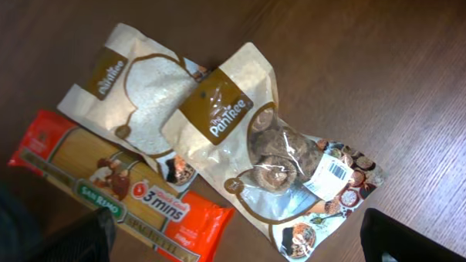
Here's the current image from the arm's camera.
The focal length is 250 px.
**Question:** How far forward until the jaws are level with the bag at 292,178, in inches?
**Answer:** 6.5

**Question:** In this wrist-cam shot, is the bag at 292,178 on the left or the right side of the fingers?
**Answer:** right

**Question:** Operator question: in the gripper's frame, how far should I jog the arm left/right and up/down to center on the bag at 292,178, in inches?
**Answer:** right: 2.4; down: 3.9

